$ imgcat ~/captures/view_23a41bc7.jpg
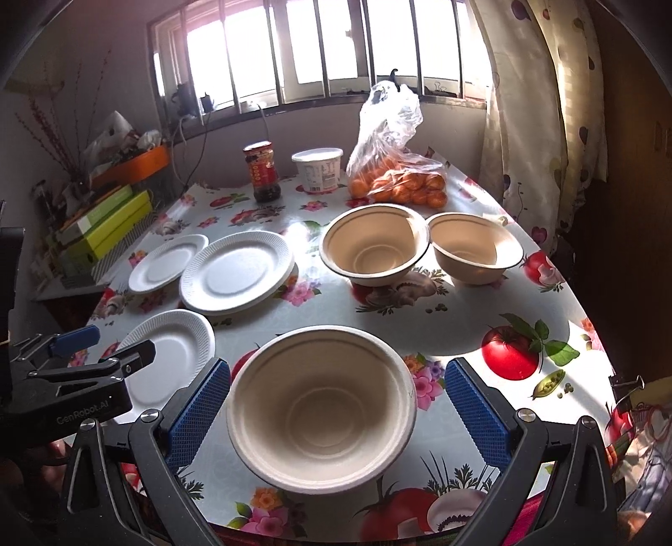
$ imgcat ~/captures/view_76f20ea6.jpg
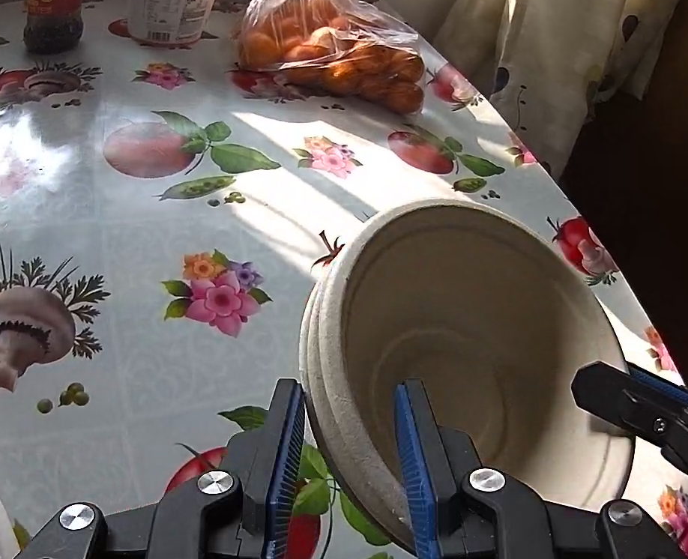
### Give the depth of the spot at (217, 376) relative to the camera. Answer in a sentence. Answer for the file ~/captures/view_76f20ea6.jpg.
The spot at (217, 376) sits about 21.4 centimeters away.

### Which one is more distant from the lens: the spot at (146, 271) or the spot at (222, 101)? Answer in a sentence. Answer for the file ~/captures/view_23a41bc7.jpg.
The farther one is the spot at (222, 101).

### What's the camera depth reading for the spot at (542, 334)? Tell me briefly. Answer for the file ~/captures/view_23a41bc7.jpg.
Roughly 21.5 centimeters from the viewpoint.

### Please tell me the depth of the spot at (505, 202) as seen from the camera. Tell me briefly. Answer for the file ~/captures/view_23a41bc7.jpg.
About 49.9 centimeters from the camera.

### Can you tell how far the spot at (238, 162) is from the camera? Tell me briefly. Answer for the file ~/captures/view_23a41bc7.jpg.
Maybe 69.6 centimeters.

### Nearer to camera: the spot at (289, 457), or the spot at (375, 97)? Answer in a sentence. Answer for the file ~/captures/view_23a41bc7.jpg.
The spot at (289, 457) is the nearer one.

